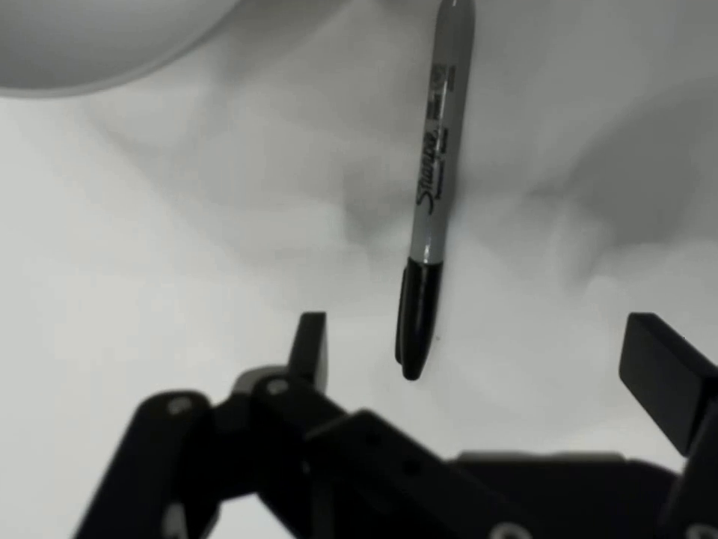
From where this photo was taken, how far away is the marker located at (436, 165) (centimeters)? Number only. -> 18.4
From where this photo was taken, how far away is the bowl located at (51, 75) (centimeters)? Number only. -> 14.7
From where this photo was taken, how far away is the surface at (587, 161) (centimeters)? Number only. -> 17.9
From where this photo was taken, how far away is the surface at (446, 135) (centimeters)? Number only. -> 18.1
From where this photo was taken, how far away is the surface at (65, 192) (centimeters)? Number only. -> 22.5
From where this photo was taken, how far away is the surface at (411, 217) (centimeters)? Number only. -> 19.9
